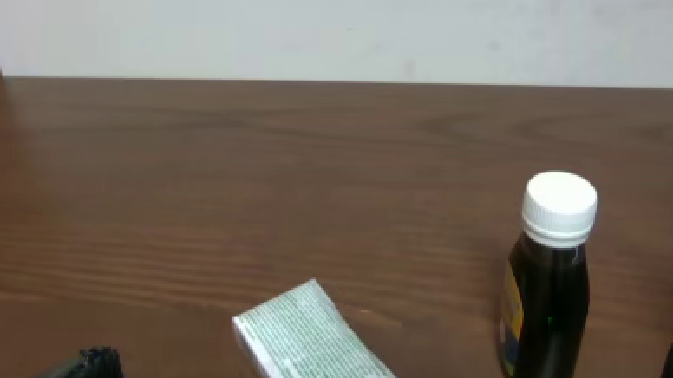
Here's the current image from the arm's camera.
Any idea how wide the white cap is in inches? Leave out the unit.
1.1
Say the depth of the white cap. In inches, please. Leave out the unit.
9.1
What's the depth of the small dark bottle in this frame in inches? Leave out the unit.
9.6
